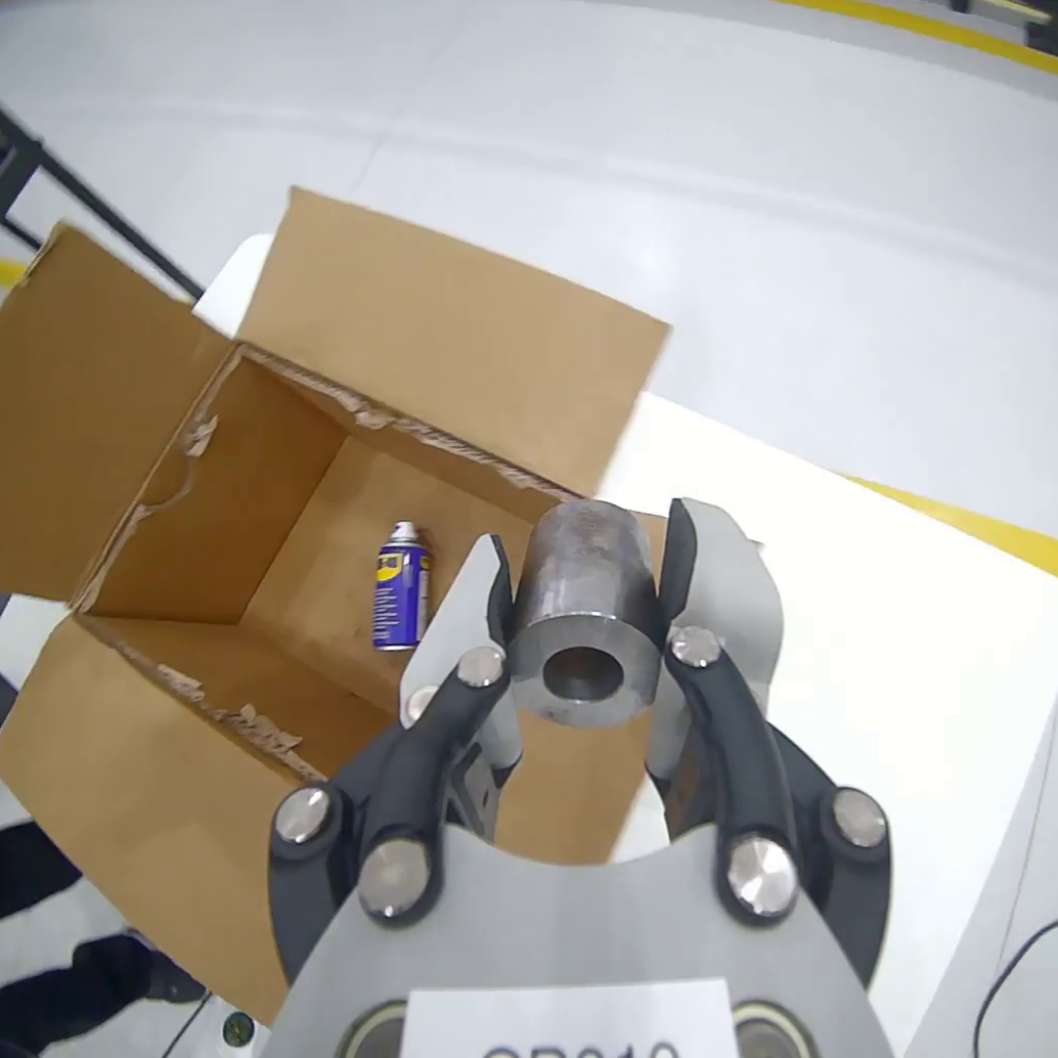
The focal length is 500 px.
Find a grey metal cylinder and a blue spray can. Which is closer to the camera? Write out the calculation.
Grey metal cylinder: pixel (585, 613), depth: about 9.2 cm
Blue spray can: pixel (401, 586), depth: about 42.7 cm
Depths: 9.2 < 42.7
Closer: grey metal cylinder
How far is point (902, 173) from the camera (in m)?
1.233
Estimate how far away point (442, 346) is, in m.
0.328
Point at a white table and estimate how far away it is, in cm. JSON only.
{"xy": [883, 613], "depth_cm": 42.6}
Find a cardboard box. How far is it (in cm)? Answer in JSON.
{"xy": [137, 786], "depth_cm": 28.5}
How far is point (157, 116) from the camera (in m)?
1.494
